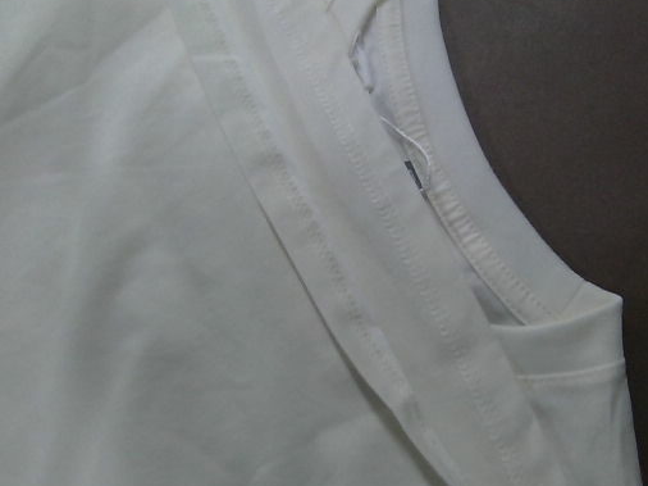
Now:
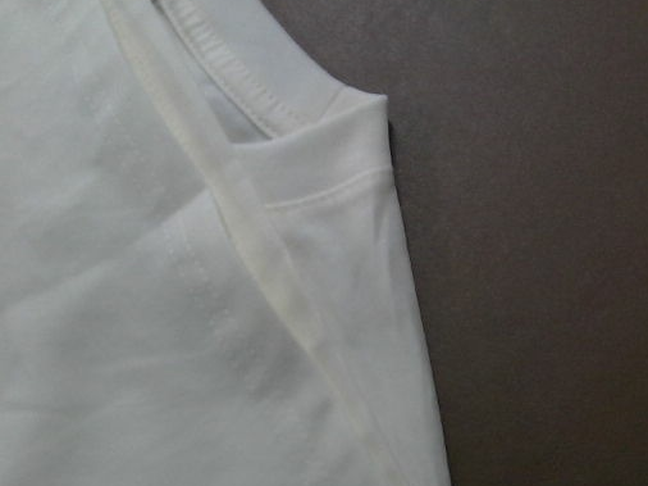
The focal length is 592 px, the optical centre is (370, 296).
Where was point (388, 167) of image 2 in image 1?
[622, 360]
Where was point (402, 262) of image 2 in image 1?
[630, 436]
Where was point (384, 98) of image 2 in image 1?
[620, 299]
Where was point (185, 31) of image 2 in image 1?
[448, 222]
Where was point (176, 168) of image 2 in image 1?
[445, 342]
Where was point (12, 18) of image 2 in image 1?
[307, 201]
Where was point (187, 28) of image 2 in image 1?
[450, 220]
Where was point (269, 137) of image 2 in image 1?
[521, 322]
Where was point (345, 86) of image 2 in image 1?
[584, 282]
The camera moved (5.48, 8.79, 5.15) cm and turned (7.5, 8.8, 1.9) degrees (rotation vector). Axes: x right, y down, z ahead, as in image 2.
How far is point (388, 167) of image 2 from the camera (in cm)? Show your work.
In image 1: (622, 360)
Lens distortion: small
Without the rotation = (622, 360) rotated by (-7.5, -8.8, -1.9) degrees = (528, 428)
Shift in y = 428 - 167 = 261 px
Pixels from centre = 428 - 296 = 132 px
Depth = (focal length * move down - pixels from centre * move ahead) / shift = (592 * 8.79 - 132 * 5.15) / 261 = (5203.68 - 679.8) / 261 = 4523.88 / 261 = 17.3 cm
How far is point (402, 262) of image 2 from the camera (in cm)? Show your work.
In image 1: (630, 436)
Lens distortion: small
Without the rotation = (630, 436) rotated by (-7.5, -8.8, -1.9) degrees = (541, 504)
Shift in y = 504 - 262 = 242 px
Pixels from centre = 504 - 296 = 208 px
Depth = (focal length * move down - pixels from centre * move ahead) / shift = (592 * 8.79 - 208 * 5.15) / 242 = (5203.68 - 1071.2) / 242 = 4132.48 / 242 = 17.1 cm
